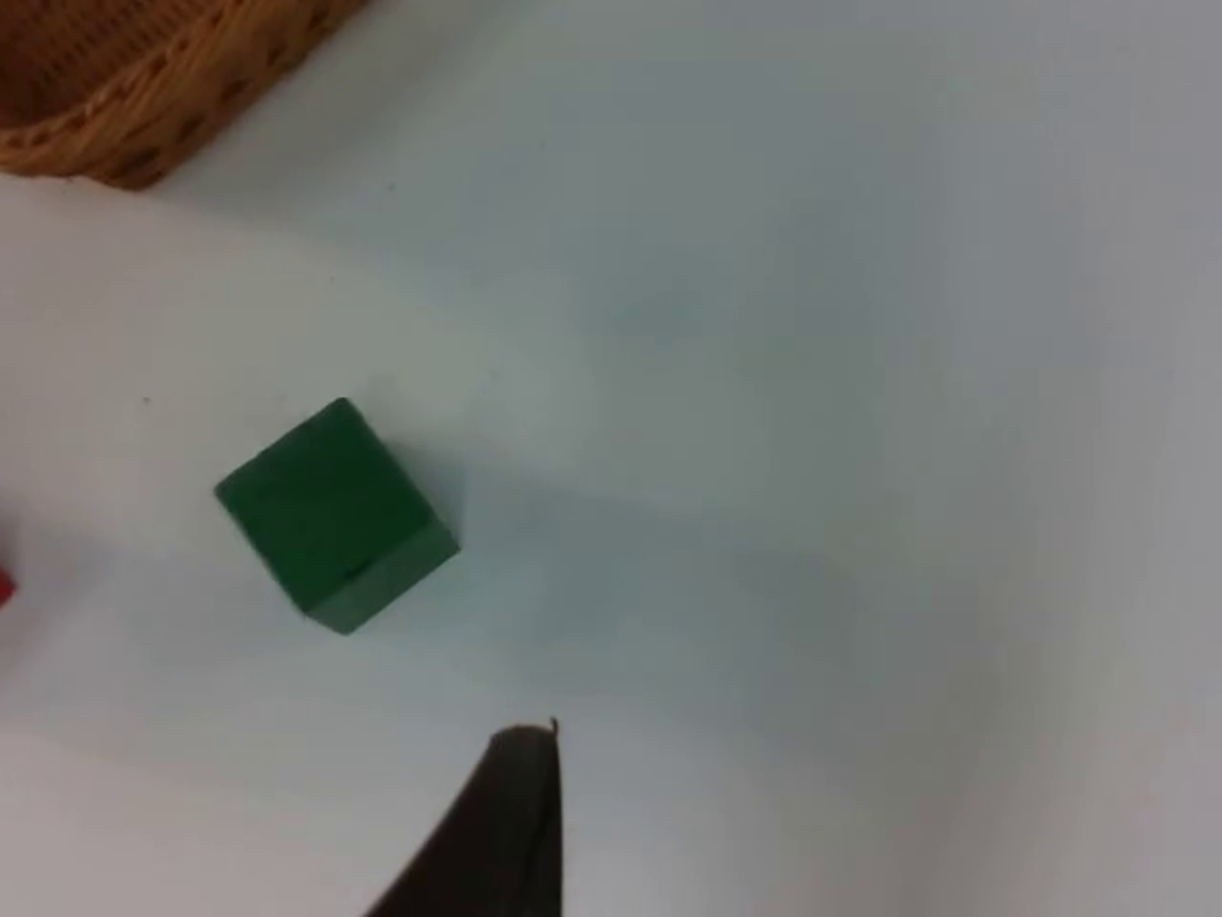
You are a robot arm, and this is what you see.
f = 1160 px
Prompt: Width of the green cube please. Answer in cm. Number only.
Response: 4.7

